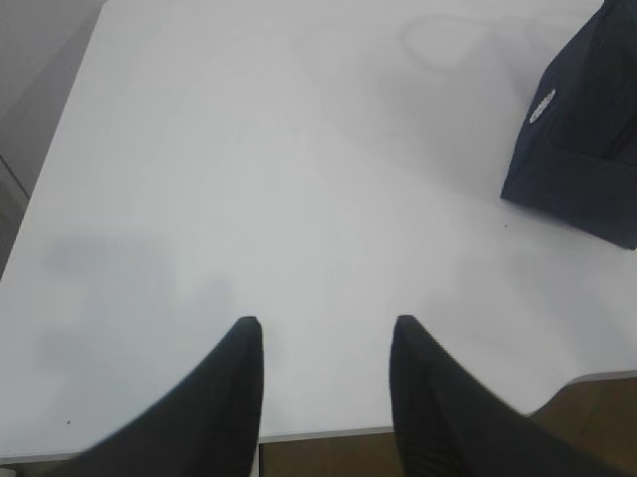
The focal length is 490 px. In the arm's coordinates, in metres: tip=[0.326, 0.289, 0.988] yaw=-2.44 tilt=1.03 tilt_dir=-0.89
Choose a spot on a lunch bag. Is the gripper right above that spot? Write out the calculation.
Lunch bag: at (582, 149)
Where the gripper would land: below the image
Error right in the image ~ 0.202 m
Error up in the image ~ 0.231 m
Image right, in the arm's axes = (cos(yaw), sin(yaw)) = (cos(-2.44), sin(-2.44)) = (-0.764, -0.645)
Image up, in the arm's axes = (-sin(yaw), cos(yaw)) = (0.645, -0.764)
Move = error right * image right + error up * image up = 0.202 * (-0.764, -0.645) + 0.231 * (0.645, -0.764) = (-0.005, -0.307) m
New position = tip + move = (0.326, 0.289) + (-0.005, -0.307) = (0.321, -0.018) m
Distance to move = sqrt((-0.005)**2 + (-0.307)**2) = 0.307 m
Lined up (within 0.02 m)? 0.307 >= 0.02, so no
